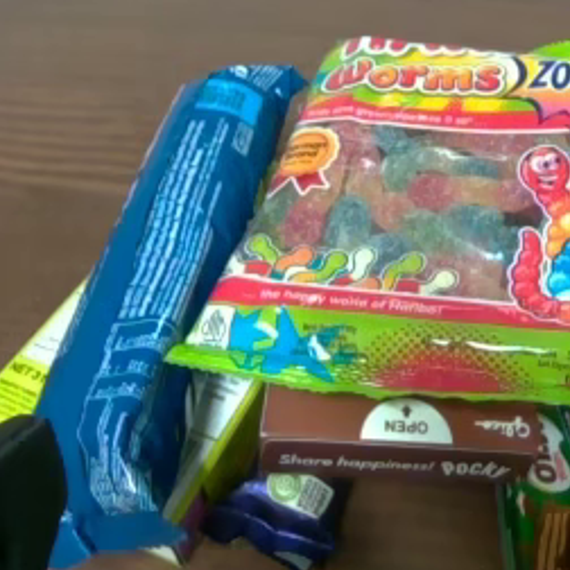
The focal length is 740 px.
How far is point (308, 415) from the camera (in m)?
0.194
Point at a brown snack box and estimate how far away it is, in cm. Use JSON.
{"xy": [331, 435], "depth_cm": 19.1}
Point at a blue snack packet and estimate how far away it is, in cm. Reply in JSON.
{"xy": [114, 396], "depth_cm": 18.3}
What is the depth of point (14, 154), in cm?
34.8
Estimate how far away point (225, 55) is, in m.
0.413
